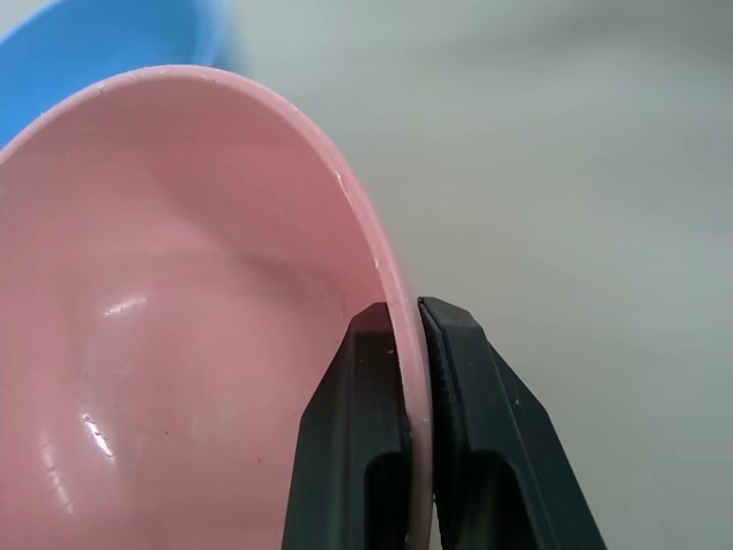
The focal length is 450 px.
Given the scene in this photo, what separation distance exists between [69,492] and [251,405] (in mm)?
70

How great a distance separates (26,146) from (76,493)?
0.105 meters

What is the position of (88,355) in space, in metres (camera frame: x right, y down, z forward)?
(-0.090, 0.025, 0.147)

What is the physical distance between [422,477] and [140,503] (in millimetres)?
113

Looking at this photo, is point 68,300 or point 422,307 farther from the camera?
point 68,300

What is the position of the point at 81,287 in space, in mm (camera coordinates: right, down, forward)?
(-90, 3, 144)

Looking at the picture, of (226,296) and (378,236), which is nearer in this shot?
(378,236)

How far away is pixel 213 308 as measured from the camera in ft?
0.444

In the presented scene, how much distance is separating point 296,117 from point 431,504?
0.064m

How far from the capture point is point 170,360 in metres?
0.140

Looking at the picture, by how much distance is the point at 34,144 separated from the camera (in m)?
0.114

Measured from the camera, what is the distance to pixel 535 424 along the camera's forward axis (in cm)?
6.1

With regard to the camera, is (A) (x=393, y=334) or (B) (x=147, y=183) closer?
(A) (x=393, y=334)

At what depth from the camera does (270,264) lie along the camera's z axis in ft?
0.410

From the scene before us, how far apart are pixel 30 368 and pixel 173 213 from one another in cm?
7.0

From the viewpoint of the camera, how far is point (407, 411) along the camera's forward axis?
0.212ft

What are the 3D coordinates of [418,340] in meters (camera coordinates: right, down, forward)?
(0.008, 0.010, 0.069)

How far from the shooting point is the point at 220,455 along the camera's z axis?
5.12 inches

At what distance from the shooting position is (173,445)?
0.137 meters

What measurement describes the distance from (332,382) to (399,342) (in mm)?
11

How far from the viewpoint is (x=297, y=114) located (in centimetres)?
7.7
